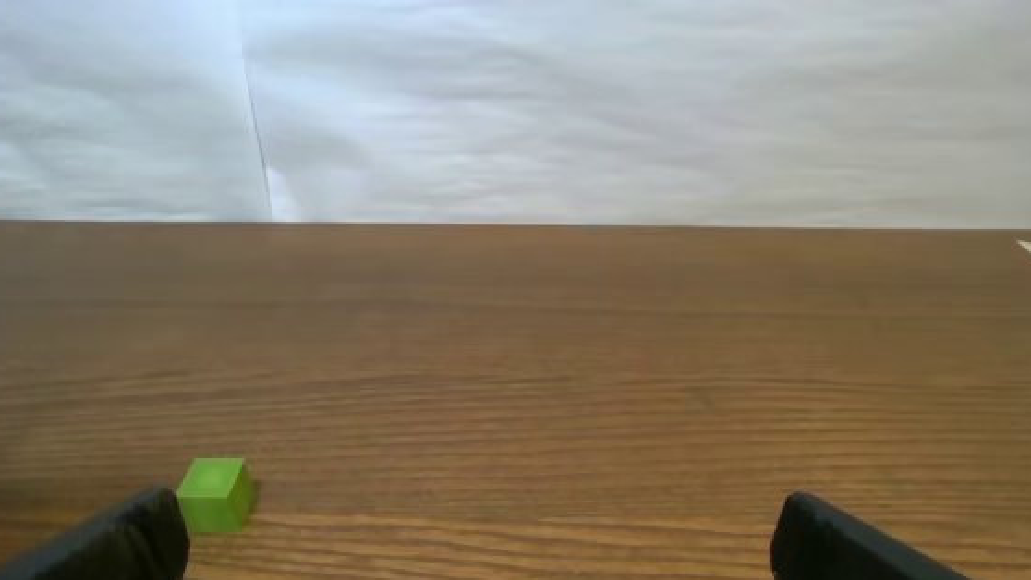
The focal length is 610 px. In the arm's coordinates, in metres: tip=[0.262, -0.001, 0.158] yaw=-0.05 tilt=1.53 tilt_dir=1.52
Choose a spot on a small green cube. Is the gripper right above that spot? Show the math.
Small green cube: at (217, 492)
Spot straight below the gripper: below the image
Gap right in the image ≈ -0.126 m
Gap up in the image ≈ 0.139 m
Image right, in the arm's axes = (cos(yaw), sin(yaw)) = (cos(-0.05), sin(-0.05)) = (0.999, -0.050)
Image up, in the arm's axes = (-sin(yaw), cos(yaw)) = (0.050, 0.999)
Move = gap right * image right + gap up * image up = -0.126 * (0.999, -0.050) + 0.139 * (0.050, 0.999) = (-0.119, 0.145) m
New position = tip + move = (0.262, -0.001) + (-0.119, 0.145) = (0.143, 0.144) m
Length of the move = sqrt((-0.119)^2 + 0.145^2) = 0.188 m
Lined up (within 0.02 m)? 0.188 >= 0.02, so no
